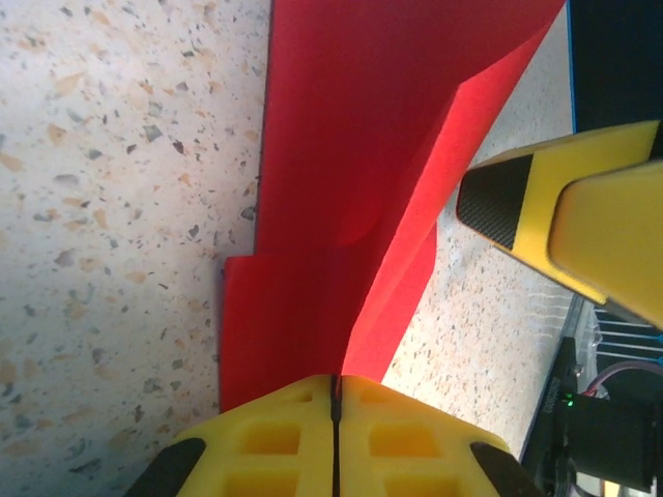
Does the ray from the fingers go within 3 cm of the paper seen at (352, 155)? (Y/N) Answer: N
